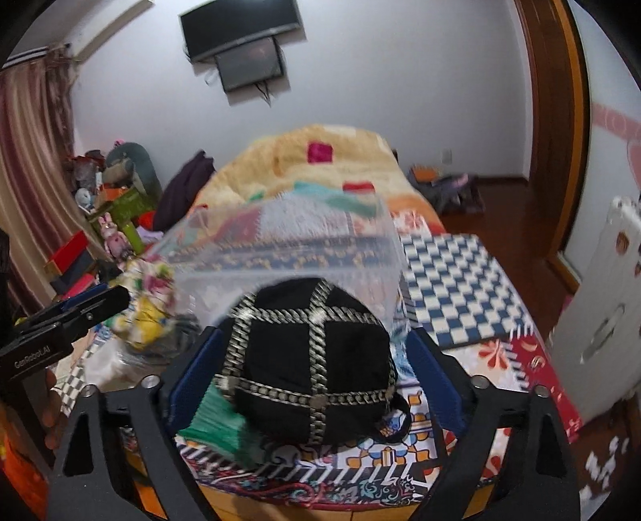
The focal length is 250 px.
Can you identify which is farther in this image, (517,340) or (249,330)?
(517,340)

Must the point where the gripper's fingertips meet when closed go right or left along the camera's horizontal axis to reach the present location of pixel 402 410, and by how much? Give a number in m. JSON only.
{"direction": "right", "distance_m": 0.060}

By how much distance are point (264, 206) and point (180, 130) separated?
1.627 m

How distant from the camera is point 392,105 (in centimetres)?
129.5

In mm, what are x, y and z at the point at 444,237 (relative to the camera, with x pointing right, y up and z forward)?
(177, 39, 302)

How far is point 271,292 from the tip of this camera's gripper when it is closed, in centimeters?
4.4

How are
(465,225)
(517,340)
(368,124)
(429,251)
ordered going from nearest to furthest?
(517,340) < (429,251) < (465,225) < (368,124)

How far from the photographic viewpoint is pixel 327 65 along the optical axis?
3.747 feet

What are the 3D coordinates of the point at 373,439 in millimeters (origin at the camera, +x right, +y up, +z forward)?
(38, -110, 126)

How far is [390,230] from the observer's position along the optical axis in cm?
20.0

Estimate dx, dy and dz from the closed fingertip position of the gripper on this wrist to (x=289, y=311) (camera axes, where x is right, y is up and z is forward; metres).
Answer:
(-0.015, 0.010, 0.012)

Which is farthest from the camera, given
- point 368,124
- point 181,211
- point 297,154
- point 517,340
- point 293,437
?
point 368,124

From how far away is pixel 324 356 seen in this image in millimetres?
122

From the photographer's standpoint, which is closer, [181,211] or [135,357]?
[135,357]

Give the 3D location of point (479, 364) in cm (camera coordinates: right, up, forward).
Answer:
(13.4, -7.9, 15.6)

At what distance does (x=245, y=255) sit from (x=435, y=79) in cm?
170.0

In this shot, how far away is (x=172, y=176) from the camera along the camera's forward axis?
158.6 cm

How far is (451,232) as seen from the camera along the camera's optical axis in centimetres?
121.1

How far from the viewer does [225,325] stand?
14.4 centimetres

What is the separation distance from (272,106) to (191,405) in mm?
1655

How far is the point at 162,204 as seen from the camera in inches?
33.87

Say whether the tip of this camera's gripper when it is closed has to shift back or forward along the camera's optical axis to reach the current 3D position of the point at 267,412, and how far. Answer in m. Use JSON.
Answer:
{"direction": "back", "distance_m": 0.020}

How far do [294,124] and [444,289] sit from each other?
152.2 cm

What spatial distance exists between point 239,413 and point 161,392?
0.068 metres

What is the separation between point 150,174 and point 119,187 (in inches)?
11.25

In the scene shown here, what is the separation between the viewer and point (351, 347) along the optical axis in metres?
0.126

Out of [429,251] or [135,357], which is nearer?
[135,357]
